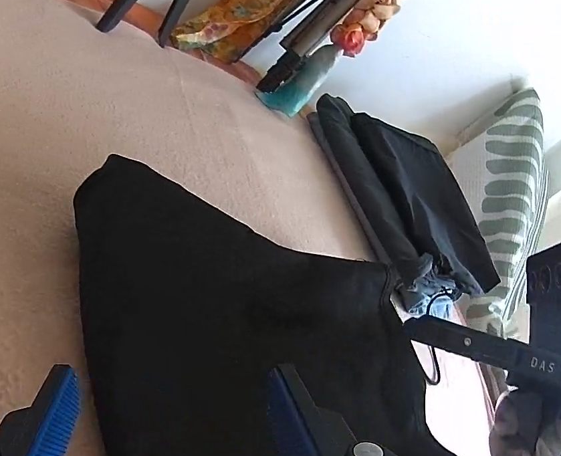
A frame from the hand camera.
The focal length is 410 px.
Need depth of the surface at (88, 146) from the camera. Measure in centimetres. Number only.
20.8
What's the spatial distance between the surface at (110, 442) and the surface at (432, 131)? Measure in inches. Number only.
33.7
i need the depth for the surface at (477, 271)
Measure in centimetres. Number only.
51.9
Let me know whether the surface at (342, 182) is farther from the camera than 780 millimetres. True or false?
False.
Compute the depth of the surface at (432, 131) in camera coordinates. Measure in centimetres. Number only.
83.0
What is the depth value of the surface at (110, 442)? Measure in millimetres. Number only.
125
